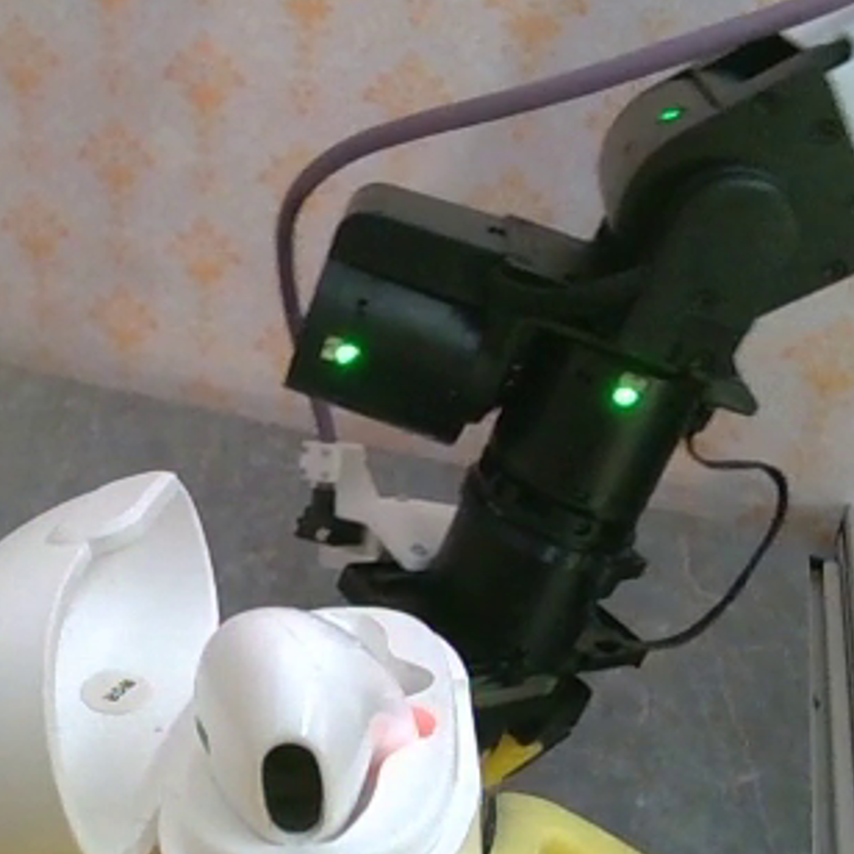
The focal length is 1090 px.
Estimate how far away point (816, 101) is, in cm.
27.1
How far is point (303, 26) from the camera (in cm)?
68.9
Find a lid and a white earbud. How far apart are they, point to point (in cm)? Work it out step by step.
Lid: pixel (42, 680), depth ≈ 6.4 cm
White earbud: pixel (303, 708), depth ≈ 6.5 cm
Offset across the image ≈ 1.5 cm
Depth offset = 6.5 − 6.4 = 0.1 cm
Total distance = √(offset across the image² + depth offset²) = √(1.5² + 0.1²) = 1.5 cm
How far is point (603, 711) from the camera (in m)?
0.527
